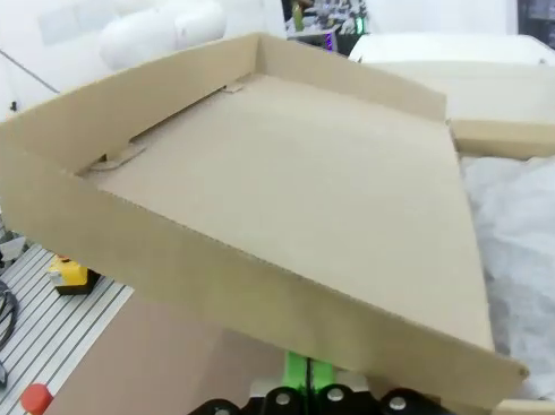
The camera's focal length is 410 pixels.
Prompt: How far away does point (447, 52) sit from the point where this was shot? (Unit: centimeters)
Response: 70.8 centimeters.

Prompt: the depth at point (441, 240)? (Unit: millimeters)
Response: 190 millimeters.

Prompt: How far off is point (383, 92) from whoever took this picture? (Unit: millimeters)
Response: 402 millimeters.

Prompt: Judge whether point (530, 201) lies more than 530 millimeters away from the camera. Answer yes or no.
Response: No.

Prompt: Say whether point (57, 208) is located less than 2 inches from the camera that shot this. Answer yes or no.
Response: No.

